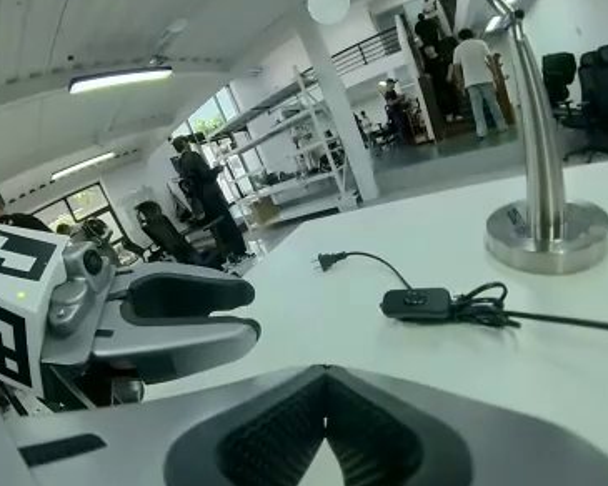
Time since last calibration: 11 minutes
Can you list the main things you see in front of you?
A white table, a metal stand, a black cord with a plug, grippers, shelves, chairs and people
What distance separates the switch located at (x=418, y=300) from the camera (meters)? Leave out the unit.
0.206
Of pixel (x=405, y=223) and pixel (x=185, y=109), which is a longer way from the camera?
pixel (x=185, y=109)
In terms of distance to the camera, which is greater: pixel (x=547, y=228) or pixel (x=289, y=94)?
pixel (x=289, y=94)
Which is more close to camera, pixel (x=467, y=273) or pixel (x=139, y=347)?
pixel (x=139, y=347)
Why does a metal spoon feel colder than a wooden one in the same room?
Metal conducts heat away from your hand faster than wood does.
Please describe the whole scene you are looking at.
You are looking over a white table that holds a metal stand and a black cord with a plug, with gripper fingers in the foreground. Behind the table is a bright indoor space with shelves, office chairs and several people. The view is tilted, and there are long ceiling lights and windows on the left.
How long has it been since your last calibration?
11 minutes
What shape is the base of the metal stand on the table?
Round, like a thick disc
